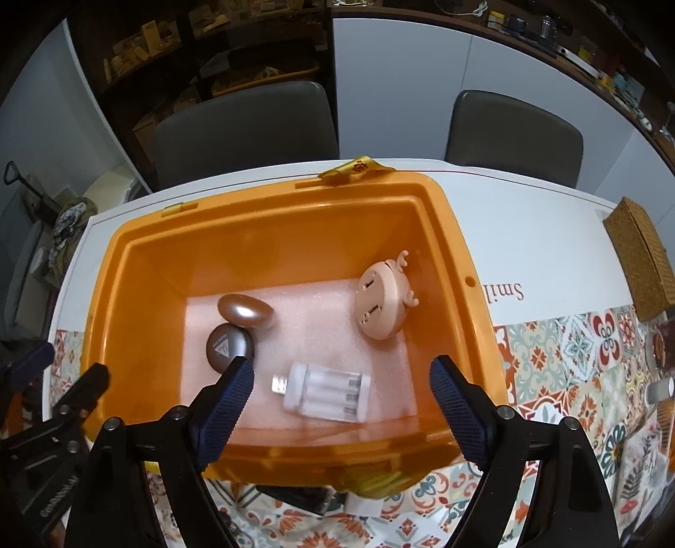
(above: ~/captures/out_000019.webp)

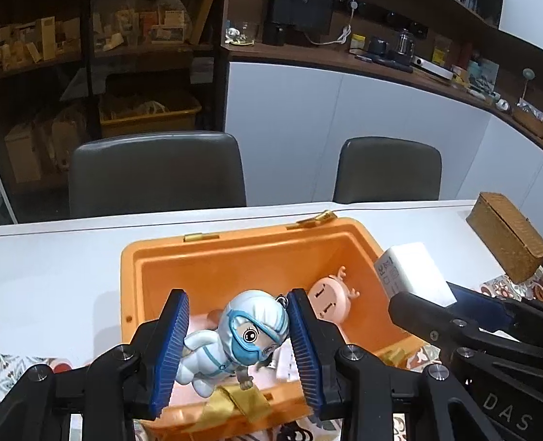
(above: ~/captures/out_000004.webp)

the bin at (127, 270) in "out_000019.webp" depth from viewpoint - 18 cm.
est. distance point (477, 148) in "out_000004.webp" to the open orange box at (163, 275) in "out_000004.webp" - 191 cm.
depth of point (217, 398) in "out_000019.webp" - 8 cm.
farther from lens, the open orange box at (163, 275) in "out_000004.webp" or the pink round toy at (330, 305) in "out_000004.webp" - The pink round toy.
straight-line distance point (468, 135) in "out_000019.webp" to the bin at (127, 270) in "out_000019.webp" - 53 cm.
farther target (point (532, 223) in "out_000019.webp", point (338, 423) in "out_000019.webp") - Point (532, 223) in "out_000019.webp".
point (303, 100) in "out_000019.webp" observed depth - 37 cm.
